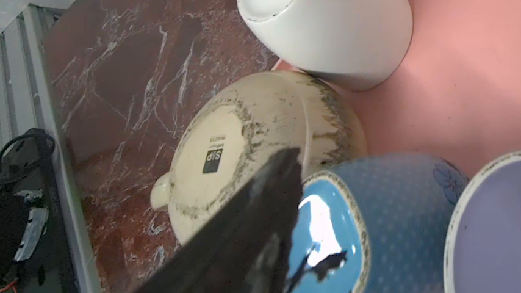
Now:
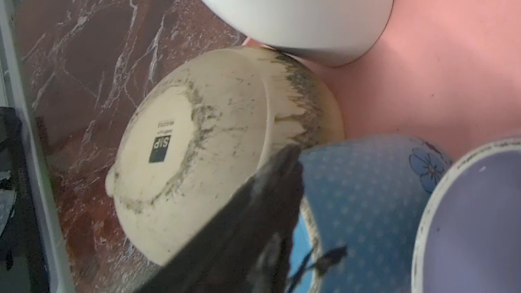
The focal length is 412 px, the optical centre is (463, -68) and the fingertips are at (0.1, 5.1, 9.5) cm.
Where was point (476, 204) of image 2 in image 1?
[498, 206]
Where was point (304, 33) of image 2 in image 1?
[337, 59]
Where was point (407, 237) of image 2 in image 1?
[436, 237]
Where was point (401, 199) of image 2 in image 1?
[428, 207]
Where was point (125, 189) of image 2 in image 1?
[181, 197]
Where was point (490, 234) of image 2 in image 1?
[511, 230]
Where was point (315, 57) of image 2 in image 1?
[342, 81]
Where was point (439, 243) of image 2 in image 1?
[467, 239]
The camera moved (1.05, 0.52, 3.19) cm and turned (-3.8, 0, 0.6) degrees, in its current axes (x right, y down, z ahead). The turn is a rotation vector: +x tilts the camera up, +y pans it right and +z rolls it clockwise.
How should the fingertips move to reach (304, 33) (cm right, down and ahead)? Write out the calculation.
In image 1: (337, 59)
Lens distortion: small
With the camera's turn undone = (337, 59) rotated by (3.8, 0, -0.6) degrees = (340, 31)
Disparity in x = 340 − 304 = 36 px
Pixels from centre = 340 − 463 = -123 px
Depth = (focal length × move right − pixels from centre × move ahead) ÷ disparity = (412 × 1.05 − (-123) × 3.19) ÷ 36 = (432.6 − (-392.37)) ÷ 36 = 824.97 ÷ 36 = 22.9 cm
Right of the camera ≈ -8.8 cm
Down from the camera ≈ 5.2 cm
Offset = (right, down, depth) − fingertips = (-8.8, 5.2, 22.9) − (0.1, 5.1, 9.5) = (-8.9, 0.1, 13.4) cm
Would the fingertips close on that exact spot? no
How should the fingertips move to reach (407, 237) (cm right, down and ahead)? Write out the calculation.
In image 1: (436, 237)
Lens distortion: small
With the camera's turn undone = (436, 237) rotated by (3.8, 0, -0.6) degrees = (440, 197)
Disparity in y = 197 − 237 = -40 px
Pixels from centre = 197 − (-68) = 265 px
Depth = (focal length × move down − pixels from centre × move ahead) ÷ disparity = (412 × 0.52 − 265 × 3.19) ÷ (-40) = (214.24 − 845.35) ÷ (-40) = -631.11 ÷ (-40) = 15.8 cm
Right of the camera ≈ -2.1 cm
Down from the camera ≈ 10.9 cm
Offset = (right, down, depth) − fingertips = (-2.1, 10.9, 15.8) − (0.1, 5.1, 9.5) = (-2.2, 5.8, 6.3) cm
Would the fingertips close on that exact spot? no
